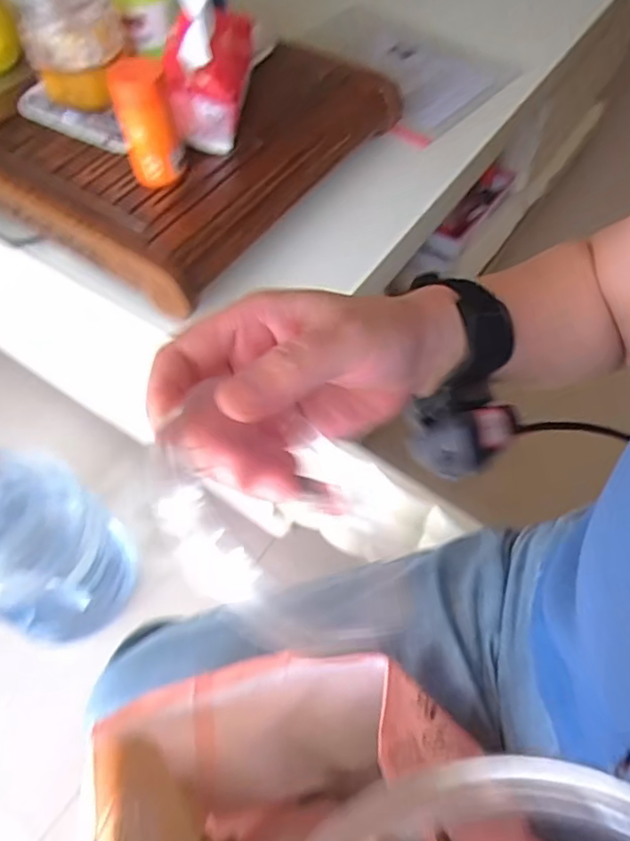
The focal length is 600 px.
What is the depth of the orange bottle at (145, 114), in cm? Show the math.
Edges: (128, 56), (162, 188)
True size: about 13.4 cm
Apparent size = sqrt((162 - 128)^2 + (188 - 56)^2) = 136 px
Distance from the camera = focal length * true size / apparent size = 600 * 13.4 / 136 = 59.1 cm
